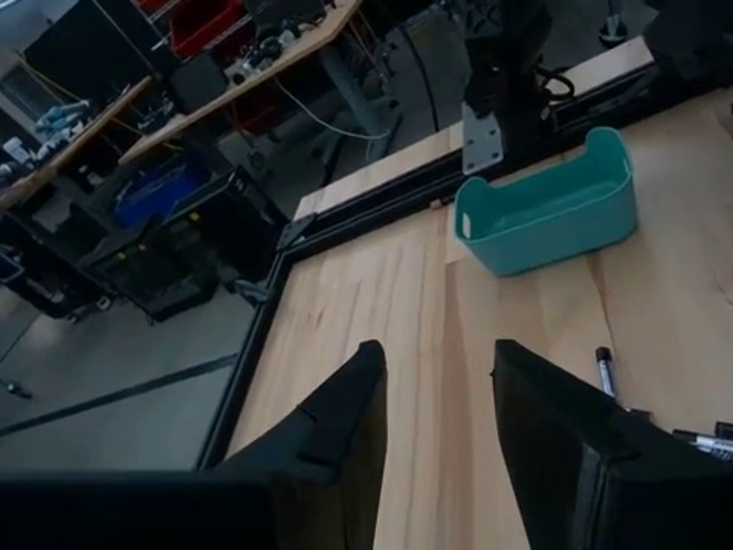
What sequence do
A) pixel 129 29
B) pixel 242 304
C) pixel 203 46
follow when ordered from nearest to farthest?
1. pixel 242 304
2. pixel 203 46
3. pixel 129 29

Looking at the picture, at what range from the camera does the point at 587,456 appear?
61mm

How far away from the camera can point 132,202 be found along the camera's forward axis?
10.110 ft

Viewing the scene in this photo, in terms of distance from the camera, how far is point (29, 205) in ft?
11.291

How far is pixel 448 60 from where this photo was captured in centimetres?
306.1

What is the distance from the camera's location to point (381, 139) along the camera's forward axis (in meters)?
2.778

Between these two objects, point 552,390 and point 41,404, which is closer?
point 552,390

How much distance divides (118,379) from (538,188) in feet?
9.512

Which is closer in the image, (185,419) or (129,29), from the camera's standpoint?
(185,419)

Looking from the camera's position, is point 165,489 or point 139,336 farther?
point 139,336

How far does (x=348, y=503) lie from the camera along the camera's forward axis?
0.214 feet

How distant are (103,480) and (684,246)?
427 mm

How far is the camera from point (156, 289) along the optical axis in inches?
115.84

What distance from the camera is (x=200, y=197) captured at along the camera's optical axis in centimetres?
246.9

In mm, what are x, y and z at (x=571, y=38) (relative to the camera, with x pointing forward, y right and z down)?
(2435, 1030, -1184)

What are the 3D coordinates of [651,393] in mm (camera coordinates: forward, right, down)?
(312, 185, 77)

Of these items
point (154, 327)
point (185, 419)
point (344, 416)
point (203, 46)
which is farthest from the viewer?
point (203, 46)

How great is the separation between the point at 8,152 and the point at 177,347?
6.655 ft

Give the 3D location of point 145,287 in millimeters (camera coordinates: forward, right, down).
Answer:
(2946, -1295, 77)

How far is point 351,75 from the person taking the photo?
268.1 centimetres

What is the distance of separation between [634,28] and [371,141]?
1.391m

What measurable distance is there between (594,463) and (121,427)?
2762 millimetres

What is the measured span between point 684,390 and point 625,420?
0.292 m
